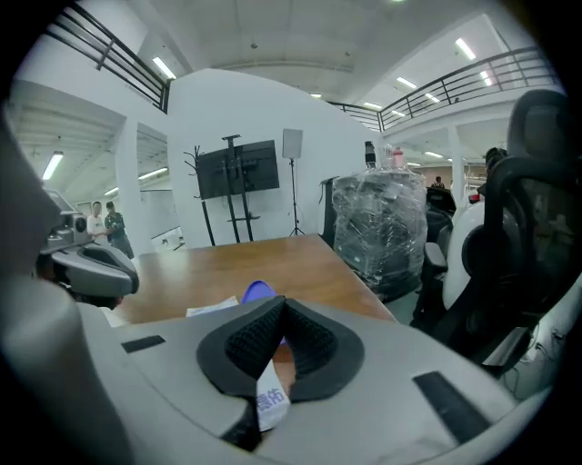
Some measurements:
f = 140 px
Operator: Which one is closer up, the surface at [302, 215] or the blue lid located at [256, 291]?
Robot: blue lid located at [256, 291]
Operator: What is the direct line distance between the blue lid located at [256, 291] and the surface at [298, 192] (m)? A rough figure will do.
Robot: 2.1
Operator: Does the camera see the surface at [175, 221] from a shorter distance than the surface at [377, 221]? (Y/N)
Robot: N.
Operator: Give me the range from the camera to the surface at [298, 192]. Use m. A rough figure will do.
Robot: 2.2
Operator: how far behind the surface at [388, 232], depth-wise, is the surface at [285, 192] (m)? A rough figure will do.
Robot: 1.4
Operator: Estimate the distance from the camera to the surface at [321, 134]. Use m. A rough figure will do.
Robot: 2.0
